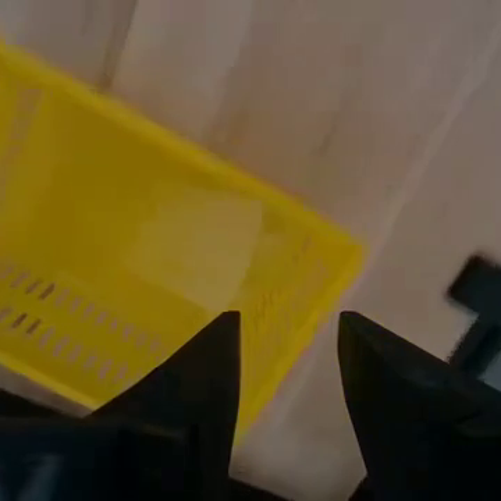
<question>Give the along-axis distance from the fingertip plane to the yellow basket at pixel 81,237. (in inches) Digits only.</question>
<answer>4.6</answer>
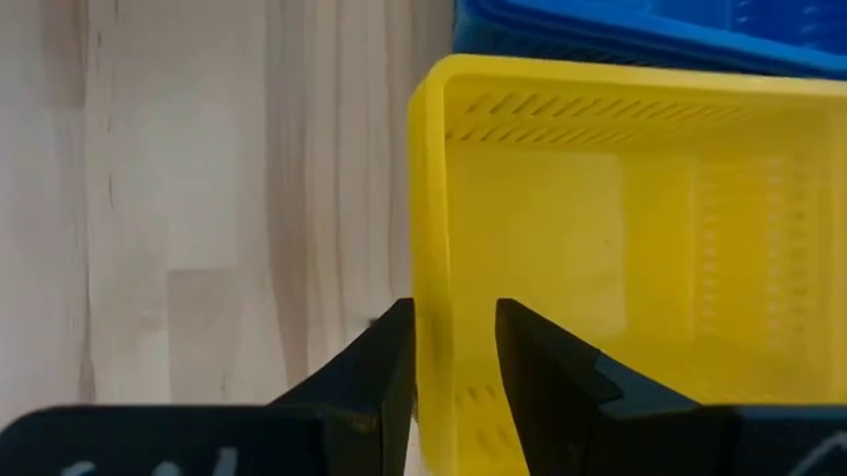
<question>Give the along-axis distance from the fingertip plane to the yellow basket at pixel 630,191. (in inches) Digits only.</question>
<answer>4.1</answer>
